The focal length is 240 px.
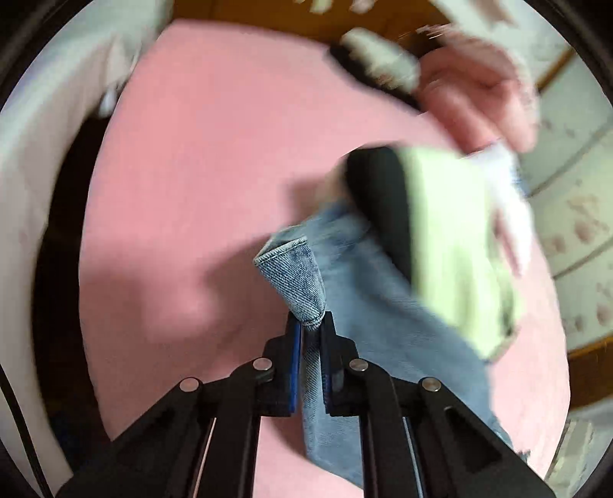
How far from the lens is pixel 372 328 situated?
0.441 ft

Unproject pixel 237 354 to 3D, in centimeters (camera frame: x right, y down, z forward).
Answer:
(-4.8, 6.8, 15.3)

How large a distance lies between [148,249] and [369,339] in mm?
173

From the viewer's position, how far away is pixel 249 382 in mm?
67

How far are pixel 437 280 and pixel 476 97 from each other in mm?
873

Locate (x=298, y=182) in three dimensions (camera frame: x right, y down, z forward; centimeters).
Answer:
(-0.7, -7.9, 23.8)

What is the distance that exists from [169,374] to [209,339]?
0.040 meters

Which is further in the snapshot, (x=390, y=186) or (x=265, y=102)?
(x=265, y=102)

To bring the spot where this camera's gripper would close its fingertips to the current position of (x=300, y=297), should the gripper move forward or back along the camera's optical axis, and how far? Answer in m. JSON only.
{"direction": "back", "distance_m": 0.025}

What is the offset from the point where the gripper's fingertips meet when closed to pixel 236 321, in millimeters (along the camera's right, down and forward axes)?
(-50, 11, 32)

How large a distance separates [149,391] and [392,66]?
0.866 m

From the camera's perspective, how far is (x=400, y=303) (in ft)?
0.416

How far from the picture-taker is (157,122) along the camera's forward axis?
0.208 m

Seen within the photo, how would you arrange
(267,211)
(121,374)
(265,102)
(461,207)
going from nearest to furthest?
(121,374), (461,207), (267,211), (265,102)

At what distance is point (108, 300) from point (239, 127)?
0.231 m

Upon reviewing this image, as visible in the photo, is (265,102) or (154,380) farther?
(265,102)

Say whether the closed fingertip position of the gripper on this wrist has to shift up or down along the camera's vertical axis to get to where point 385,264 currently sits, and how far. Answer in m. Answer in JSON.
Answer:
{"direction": "up", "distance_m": 0.031}

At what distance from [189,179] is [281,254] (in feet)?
0.499

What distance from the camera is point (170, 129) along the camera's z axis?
0.209 metres

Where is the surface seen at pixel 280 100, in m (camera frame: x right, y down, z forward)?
(-0.038, -0.241, 0.301)

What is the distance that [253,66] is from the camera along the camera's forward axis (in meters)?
0.334

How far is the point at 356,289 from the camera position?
5.55 inches

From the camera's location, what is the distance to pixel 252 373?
0.071m

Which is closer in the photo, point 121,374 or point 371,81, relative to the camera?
point 121,374

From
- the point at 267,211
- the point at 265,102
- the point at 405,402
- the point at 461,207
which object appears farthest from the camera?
the point at 265,102

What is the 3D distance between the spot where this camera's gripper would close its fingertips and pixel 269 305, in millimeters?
53

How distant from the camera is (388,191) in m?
0.134
